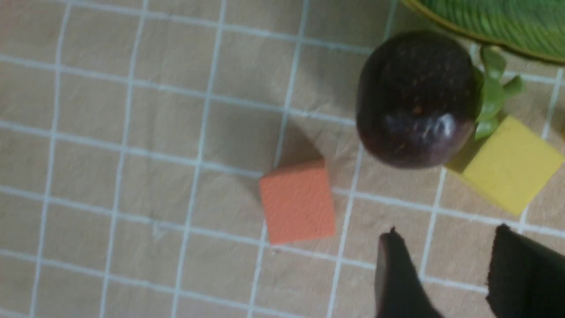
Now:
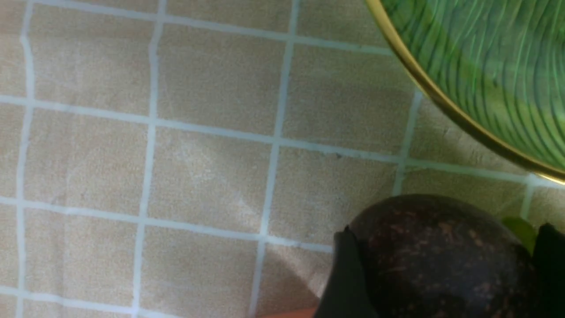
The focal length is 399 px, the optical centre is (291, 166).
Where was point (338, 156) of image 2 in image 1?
[340, 54]
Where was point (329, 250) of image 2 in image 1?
[330, 118]
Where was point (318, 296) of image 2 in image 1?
[321, 150]
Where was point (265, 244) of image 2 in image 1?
[288, 113]
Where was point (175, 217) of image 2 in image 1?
[229, 92]
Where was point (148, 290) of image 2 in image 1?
[208, 142]
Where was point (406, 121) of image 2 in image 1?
[386, 31]
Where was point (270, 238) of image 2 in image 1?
[291, 109]
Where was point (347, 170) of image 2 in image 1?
[345, 63]
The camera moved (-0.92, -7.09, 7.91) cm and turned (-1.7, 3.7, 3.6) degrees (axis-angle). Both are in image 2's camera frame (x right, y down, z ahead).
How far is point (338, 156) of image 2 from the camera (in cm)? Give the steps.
Match in image 1: (340, 54)
Lens distortion: small
Without the rotation = (340, 54) rotated by (1.7, -3.7, -3.6) degrees = (307, 40)
Disparity in y = 40 - 156 = -116 px
Pixels from centre = 40 - 166 = -126 px
Depth = (focal length * move down - pixels from centre * move ahead) / disparity = (399 * (-7.09) - (-126) * 7.91) / (-116) = (-2828.91 - (-996.66)) / (-116) = -1832.25 / (-116) = 15.8 cm
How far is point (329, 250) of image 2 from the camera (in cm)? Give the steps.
Match in image 1: (330, 118)
Lens distortion: small
Without the rotation = (330, 118) rotated by (1.7, -3.7, -3.6) degrees = (301, 105)
Disparity in y = 105 - 250 = -145 px
Pixels from centre = 105 - 166 = -61 px
Depth = (focal length * move down - pixels from centre * move ahead) / disparity = (399 * (-7.09) - (-61) * 7.91) / (-145) = (-2828.91 - (-482.51)) / (-145) = -2346.4 / (-145) = 16.2 cm
